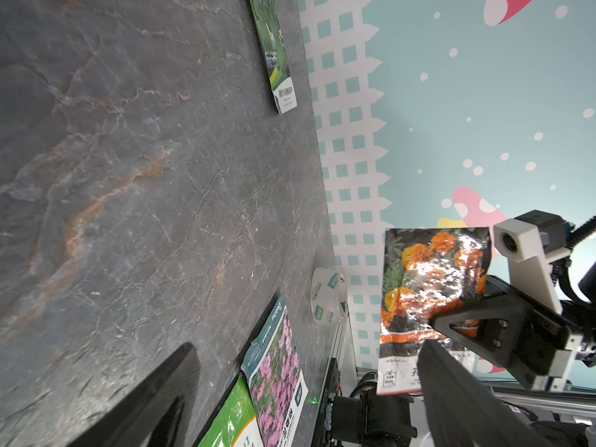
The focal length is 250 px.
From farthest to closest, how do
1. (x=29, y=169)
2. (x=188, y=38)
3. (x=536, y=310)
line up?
(x=536, y=310), (x=188, y=38), (x=29, y=169)

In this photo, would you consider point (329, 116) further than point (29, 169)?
Yes

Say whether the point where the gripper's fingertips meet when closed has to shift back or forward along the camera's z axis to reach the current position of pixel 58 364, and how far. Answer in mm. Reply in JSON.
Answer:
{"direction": "forward", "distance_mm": 24}

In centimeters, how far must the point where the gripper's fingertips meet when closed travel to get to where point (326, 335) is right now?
47.1

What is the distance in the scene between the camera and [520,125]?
1.602ft

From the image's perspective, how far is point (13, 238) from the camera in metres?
0.109

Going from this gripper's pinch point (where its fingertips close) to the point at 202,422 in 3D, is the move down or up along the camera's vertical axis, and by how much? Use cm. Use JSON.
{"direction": "down", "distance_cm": 9.6}

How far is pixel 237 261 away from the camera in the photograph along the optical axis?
25.4 cm

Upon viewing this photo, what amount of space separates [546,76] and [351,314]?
2.258 feet

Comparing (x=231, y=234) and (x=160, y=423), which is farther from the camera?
(x=231, y=234)

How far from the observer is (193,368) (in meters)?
0.096

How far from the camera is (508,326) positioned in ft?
0.781

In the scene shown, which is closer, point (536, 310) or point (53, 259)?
point (53, 259)

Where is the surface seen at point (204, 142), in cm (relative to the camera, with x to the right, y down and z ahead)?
(-8.0, -6.6, 21.8)

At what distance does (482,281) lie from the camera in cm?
24.7

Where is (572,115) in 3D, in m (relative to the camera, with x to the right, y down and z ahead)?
(0.533, -0.197, 0.457)

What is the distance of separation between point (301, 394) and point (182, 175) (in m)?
0.337

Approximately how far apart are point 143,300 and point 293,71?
17.17 inches

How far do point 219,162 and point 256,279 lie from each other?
127 mm

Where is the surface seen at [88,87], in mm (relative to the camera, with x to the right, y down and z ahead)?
(-112, -68, 136)

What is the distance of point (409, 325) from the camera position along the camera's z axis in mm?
254

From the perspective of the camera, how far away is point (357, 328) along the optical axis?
2.554 ft

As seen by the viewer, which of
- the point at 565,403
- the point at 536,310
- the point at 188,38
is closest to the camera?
the point at 188,38

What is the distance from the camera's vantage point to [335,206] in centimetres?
67.4

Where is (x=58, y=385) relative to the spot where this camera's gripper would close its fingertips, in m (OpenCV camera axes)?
(-0.113, 0.021, 0.024)

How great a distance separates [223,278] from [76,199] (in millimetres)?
126

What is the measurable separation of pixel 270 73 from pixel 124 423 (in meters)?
0.371
